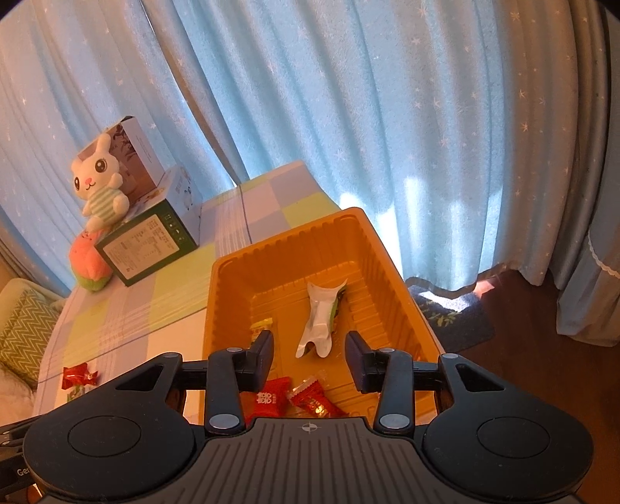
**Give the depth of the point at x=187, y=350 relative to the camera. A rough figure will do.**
About 377 millimeters.

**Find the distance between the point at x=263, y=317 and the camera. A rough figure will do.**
About 375 millimeters.

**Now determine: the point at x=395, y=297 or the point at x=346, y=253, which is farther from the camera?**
The point at x=346, y=253.

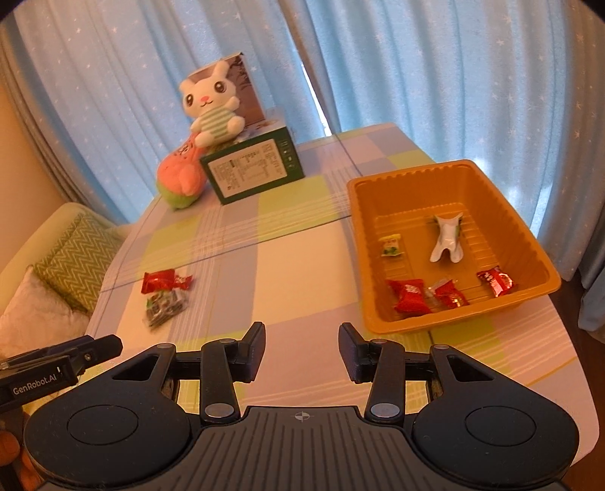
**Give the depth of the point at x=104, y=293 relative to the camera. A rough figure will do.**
About 553 millimeters.

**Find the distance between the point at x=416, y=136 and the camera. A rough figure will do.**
About 782 millimeters.

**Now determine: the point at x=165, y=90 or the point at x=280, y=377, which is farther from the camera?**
The point at x=165, y=90.

